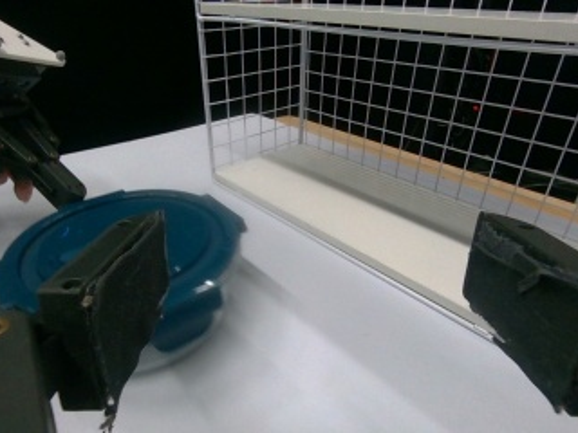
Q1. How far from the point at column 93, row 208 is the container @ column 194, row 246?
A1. My estimate is 97 millimeters.

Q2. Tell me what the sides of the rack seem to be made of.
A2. They seem to be made of thin metal wire in a grid.

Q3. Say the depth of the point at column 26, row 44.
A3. Looks like 313 millimeters.

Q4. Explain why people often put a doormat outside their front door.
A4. It lets people wipe dirt and water off their shoes before coming inside.

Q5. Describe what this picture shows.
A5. A robot gripper's dark fingers frame a white tabletop with a blue-lidded container on the left and a white wire-sided shelf on the right, while part of another gripper is visible at the far left.

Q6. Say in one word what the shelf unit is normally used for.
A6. Storage

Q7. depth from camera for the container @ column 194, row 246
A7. 267 millimeters, roughly.

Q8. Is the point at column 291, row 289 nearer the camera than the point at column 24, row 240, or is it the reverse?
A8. The point at column 24, row 240 sits closer.

